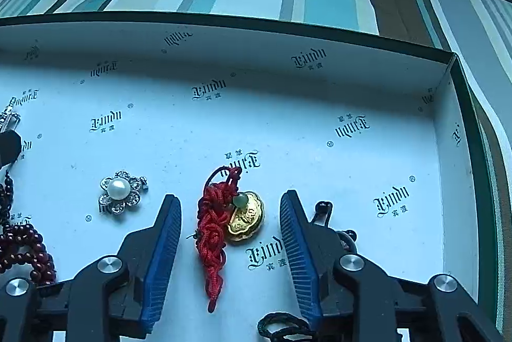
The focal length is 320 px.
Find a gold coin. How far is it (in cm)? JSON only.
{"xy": [246, 220], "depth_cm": 12.5}
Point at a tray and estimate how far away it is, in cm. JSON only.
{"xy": [364, 123], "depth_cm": 15.3}
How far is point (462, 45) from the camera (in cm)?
21.2
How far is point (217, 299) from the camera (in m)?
0.112
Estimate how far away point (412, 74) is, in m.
0.147
